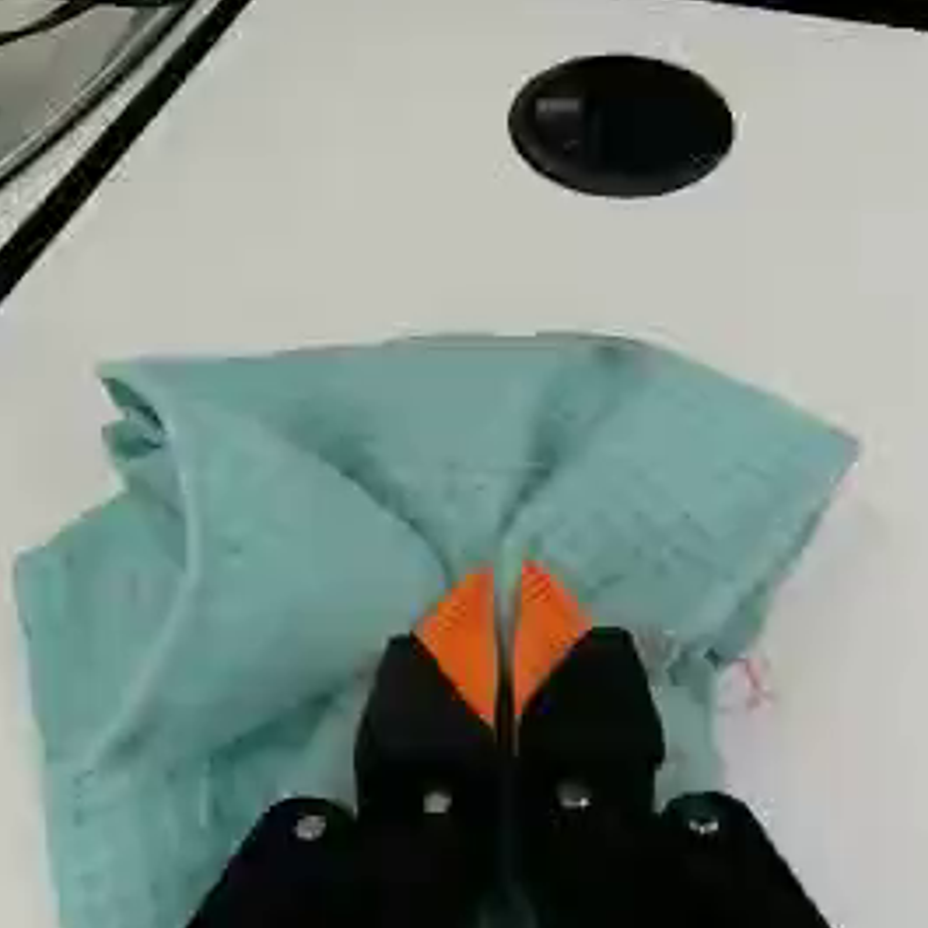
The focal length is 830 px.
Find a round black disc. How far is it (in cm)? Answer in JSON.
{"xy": [600, 120], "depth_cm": 32.4}
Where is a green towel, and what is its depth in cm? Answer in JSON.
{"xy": [306, 495], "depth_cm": 19.8}
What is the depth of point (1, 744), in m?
0.20
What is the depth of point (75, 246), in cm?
29.3
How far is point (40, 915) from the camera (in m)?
0.18
